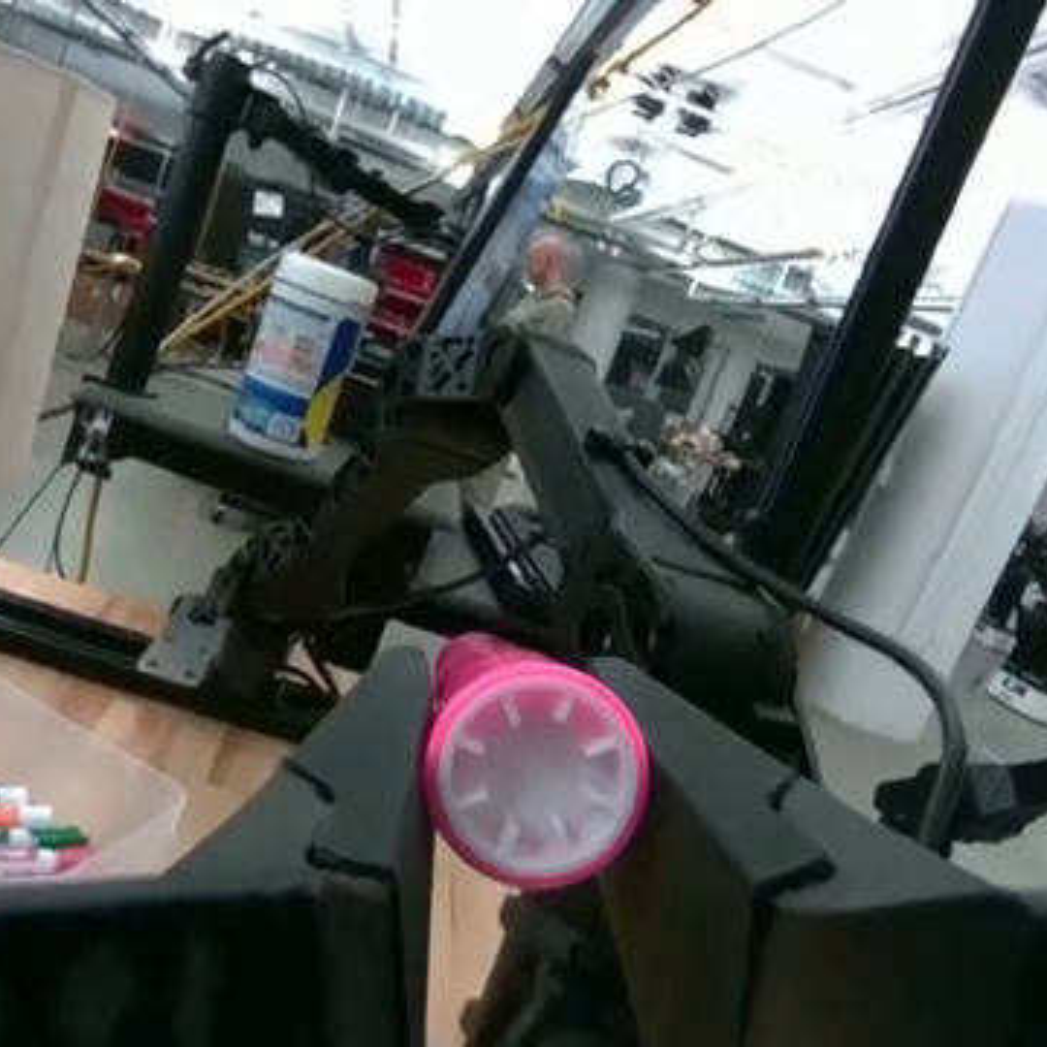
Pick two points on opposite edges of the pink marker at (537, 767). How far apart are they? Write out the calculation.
Actual size ≈ 2.0 cm
Endpoints: (427, 754), (649, 781)
Size in the image = √((649 - 427)² + (781 - 754)²) = 224 px
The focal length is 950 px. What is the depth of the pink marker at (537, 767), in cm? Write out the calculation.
Distance = focal length · actual size / size in the image = 950 · 2.0 / 224 = 8.5 cm
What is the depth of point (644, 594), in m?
0.31
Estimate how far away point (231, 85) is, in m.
1.02
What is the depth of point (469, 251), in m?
1.00
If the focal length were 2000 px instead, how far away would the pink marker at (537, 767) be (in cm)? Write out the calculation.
Distance = focal length · actual size / size in the image = 2000 · 2.0 / 224 = 17.9 cm
